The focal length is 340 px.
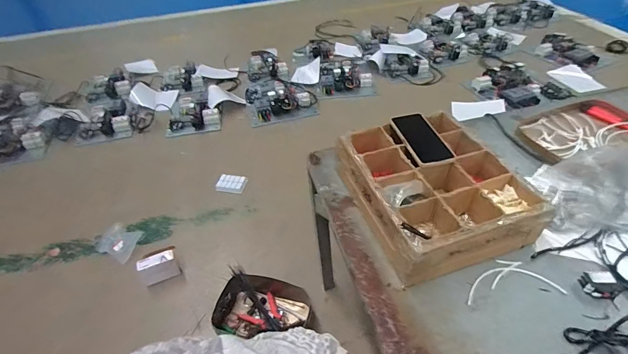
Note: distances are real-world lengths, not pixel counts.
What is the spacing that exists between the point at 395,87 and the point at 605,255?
193.3 centimetres

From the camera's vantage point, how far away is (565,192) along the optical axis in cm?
69.0

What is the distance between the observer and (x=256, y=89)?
227.4cm

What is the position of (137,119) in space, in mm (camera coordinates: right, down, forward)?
(-1050, -338, 2045)

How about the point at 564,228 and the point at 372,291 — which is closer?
the point at 372,291

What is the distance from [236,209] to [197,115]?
30.01 inches

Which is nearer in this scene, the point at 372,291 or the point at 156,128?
the point at 372,291

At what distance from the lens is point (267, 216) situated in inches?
60.32

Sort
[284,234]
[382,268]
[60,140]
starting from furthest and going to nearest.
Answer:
[60,140], [284,234], [382,268]

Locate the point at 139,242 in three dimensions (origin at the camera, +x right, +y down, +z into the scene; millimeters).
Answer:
(-697, 260, 1380)

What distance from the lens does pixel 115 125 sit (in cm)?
199.4

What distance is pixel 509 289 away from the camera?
604 mm

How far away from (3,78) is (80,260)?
4.775ft

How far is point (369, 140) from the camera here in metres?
0.768

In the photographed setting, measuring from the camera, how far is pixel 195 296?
4.303ft

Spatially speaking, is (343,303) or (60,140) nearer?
(343,303)

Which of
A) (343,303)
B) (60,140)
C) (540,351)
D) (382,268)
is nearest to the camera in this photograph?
(540,351)

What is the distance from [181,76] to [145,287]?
158.3 centimetres

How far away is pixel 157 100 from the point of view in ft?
7.603

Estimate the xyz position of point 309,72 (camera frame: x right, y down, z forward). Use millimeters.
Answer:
(-34, -744, 2470)

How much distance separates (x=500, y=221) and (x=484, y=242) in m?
0.047

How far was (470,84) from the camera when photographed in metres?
2.413

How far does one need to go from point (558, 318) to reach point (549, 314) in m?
0.013
